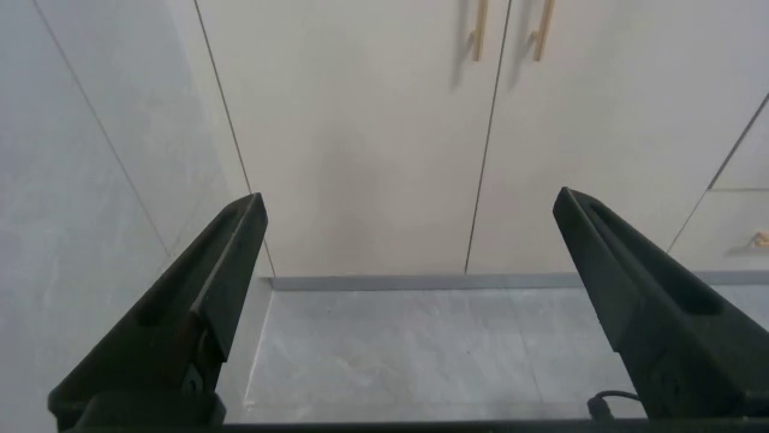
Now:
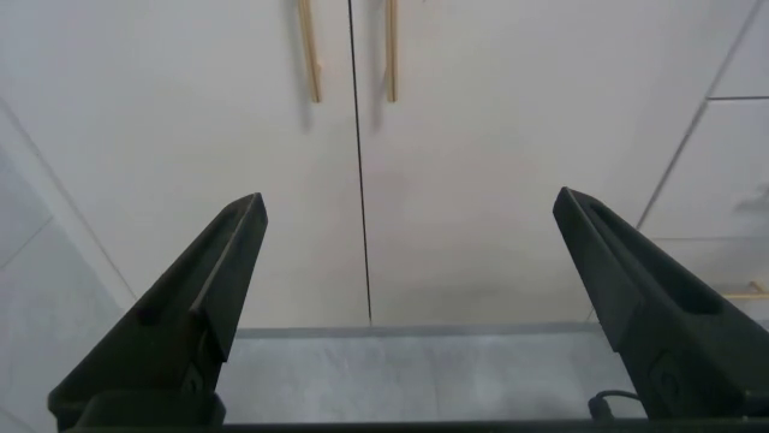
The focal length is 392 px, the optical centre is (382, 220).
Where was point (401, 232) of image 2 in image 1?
[510, 178]
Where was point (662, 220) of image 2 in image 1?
[721, 168]
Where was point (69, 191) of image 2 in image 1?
[245, 140]
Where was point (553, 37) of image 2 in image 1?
[660, 10]
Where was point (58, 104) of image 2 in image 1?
[265, 62]
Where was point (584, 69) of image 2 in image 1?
[680, 36]
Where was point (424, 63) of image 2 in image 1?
[560, 30]
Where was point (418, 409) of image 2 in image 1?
[504, 342]
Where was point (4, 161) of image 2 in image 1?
[198, 114]
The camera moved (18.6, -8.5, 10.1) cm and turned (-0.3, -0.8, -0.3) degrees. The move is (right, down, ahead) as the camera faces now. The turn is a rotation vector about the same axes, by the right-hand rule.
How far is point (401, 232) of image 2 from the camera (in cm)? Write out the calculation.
In image 1: (510, 178)
Lens distortion: small
Corrected for the turn = (510, 178) rotated by (0.3, 0.8, 0.3) degrees = (516, 176)
Parallax in x = 516 − 401 = 115 px
Pixels from centre = 516 − 382 = 134 px
Depth = (focal length × move right − pixels from centre × move ahead) / parallax = (392 × 18.6 − 134 × 10.1) / 115 = (7291.2 − 1353.4) / 115 = 5937.8 / 115 = 51.6 cm
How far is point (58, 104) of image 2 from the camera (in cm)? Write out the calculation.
In image 1: (265, 62)
Lens distortion: small
Corrected for the turn = (265, 62) rotated by (0.3, 0.8, 0.3) degrees = (272, 60)
Parallax in x = 272 − 58 = 214 px
Pixels from centre = 272 − 382 = -110 px
Depth = (focal length × move right − pixels from centre × move ahead) / parallax = (392 × 18.6 − (-110) × 10.1) / 214 = (7291.2 − (-1111)) / 214 = 8402.2 / 214 = 39.3 cm
